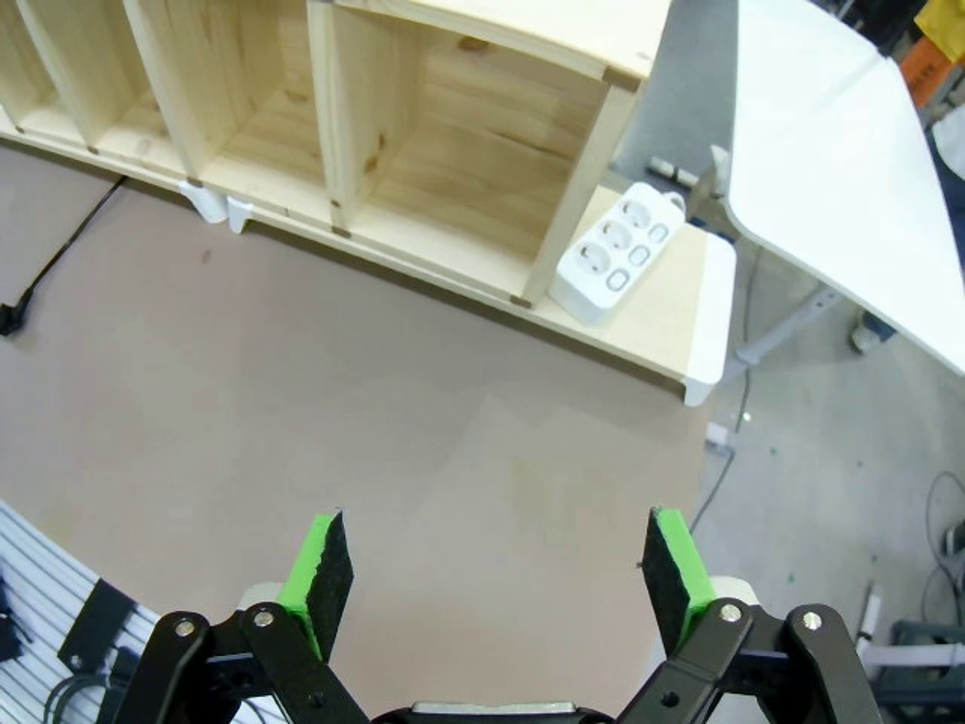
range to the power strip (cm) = 53
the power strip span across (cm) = 7
